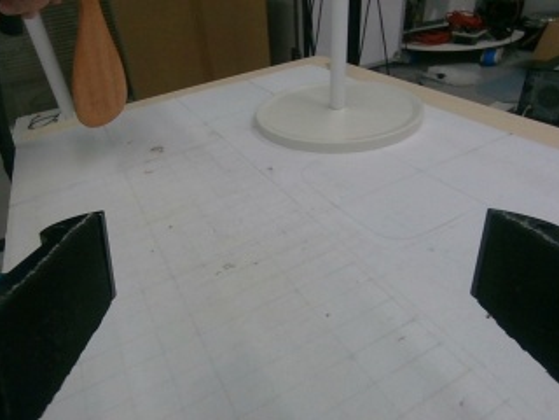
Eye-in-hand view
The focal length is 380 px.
depth to the spot at <297, 385>: 8.1 inches
depth to the spot at <13, 214>: 14.4 inches
depth to the spot at <23, 156>: 18.8 inches
depth to the spot at <479, 212>: 12.4 inches
